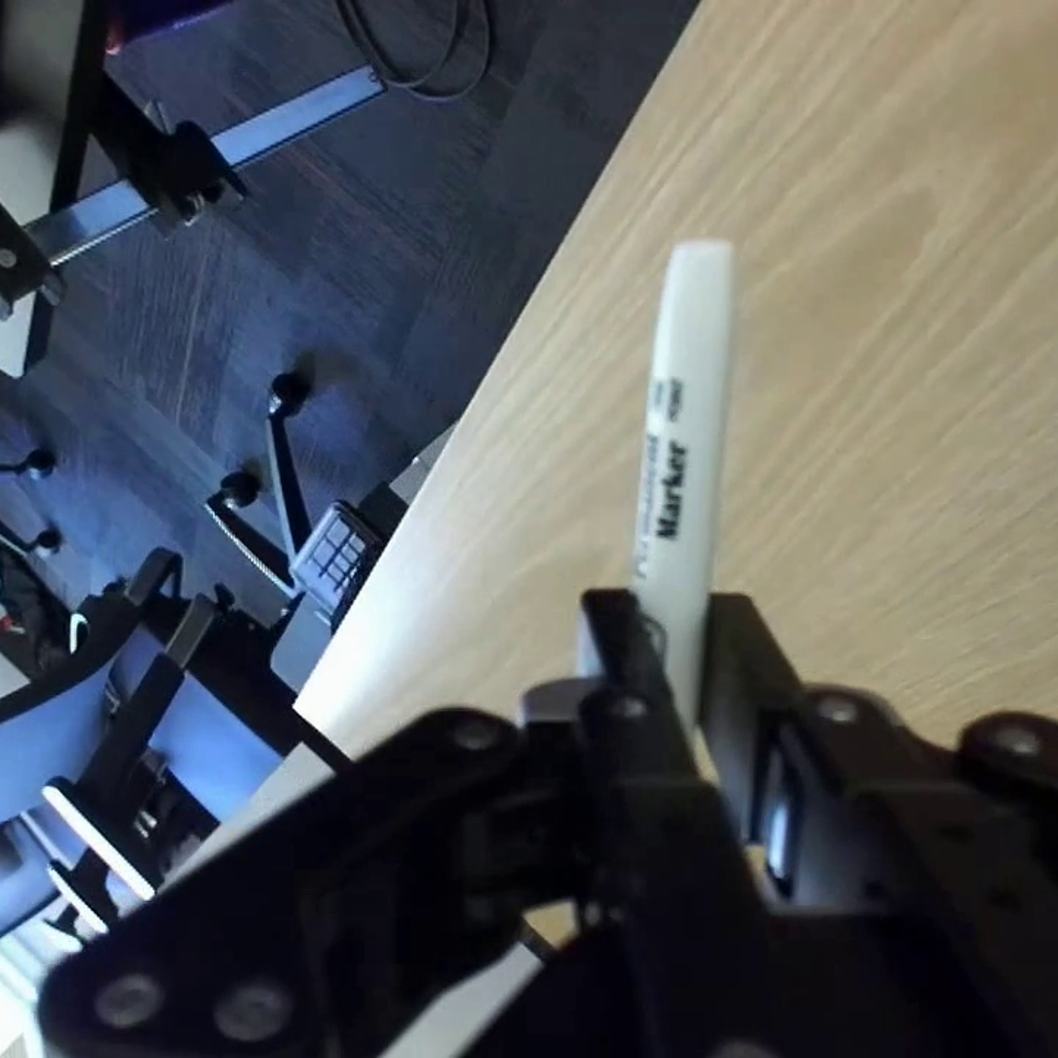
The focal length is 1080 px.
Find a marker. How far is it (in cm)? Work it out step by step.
Pixel: (688, 398)
Endpoints: (641, 476), (720, 483)
Span in pixels = √((720 - 641)² + (483 - 476)²) = 79 px
Real span ≈ 1.2 cm
Depth = focal length · real span / span in pixels = 1080 · 1.2 / 79 = 16.4 cm
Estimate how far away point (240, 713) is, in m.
1.68
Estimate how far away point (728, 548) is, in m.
0.48
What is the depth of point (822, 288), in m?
0.37
